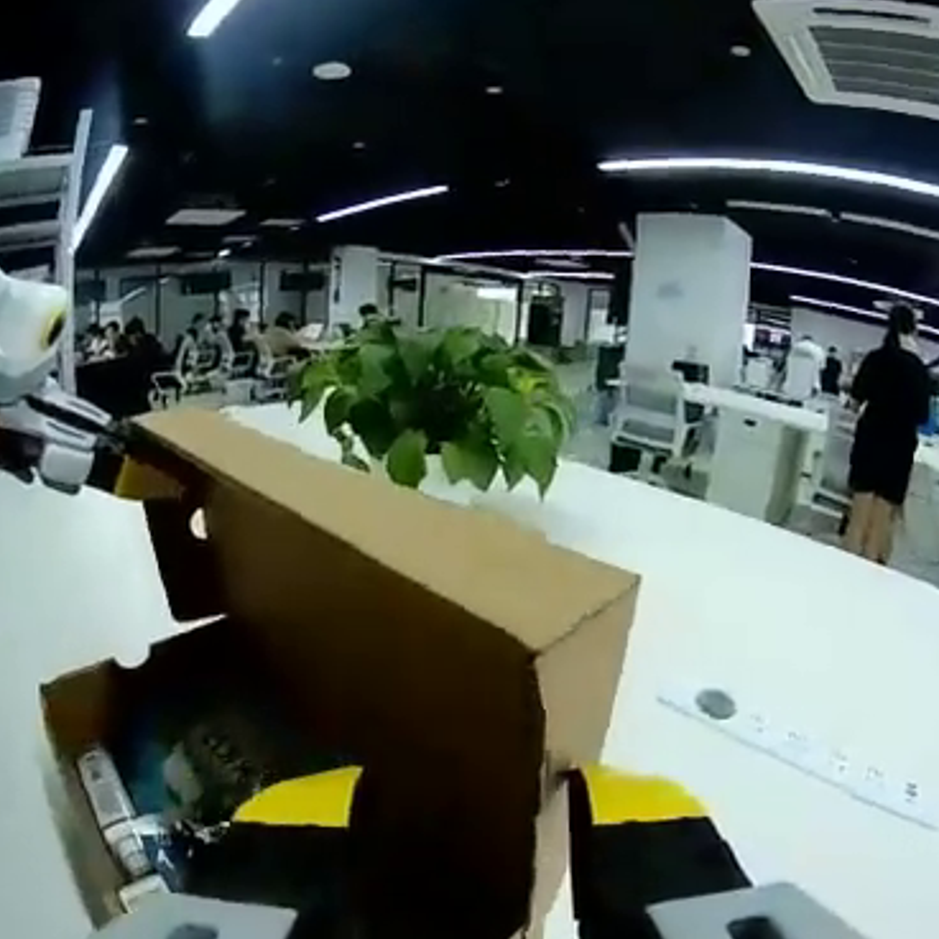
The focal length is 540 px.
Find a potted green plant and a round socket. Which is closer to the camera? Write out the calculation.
Potted green plant: pixel (427, 404), depth ~ 62.0 cm
Round socket: pixel (715, 702), depth ~ 43.6 cm
Compare the depths: 43.6 < 62.0
Answer: round socket
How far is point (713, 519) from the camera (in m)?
0.900
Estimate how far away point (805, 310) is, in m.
5.106
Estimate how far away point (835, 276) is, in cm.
454.9
